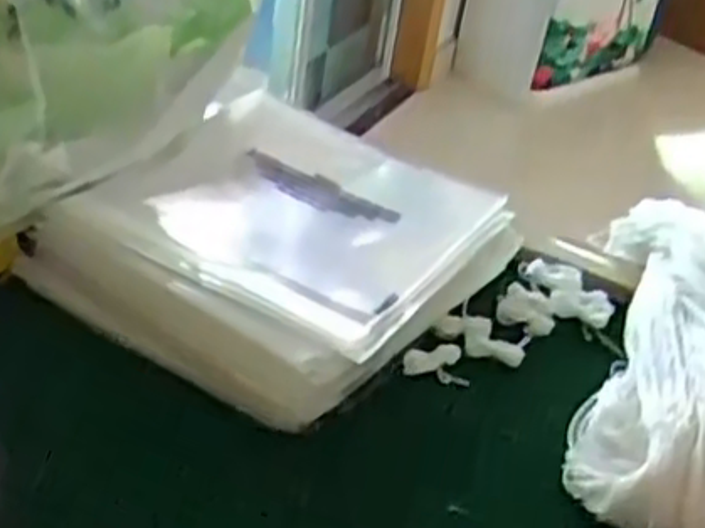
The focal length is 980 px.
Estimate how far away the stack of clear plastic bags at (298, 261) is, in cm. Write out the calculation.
Edges: (17, 273), (519, 236)
Real span ≈ 30.8 cm
Span in the image = sqrt((519 - 17)^2 + (273 - 236)^2) = 503 px
Depth = focal length * real span / span in the image = 980 * 30.8 / 503 = 60.0 cm
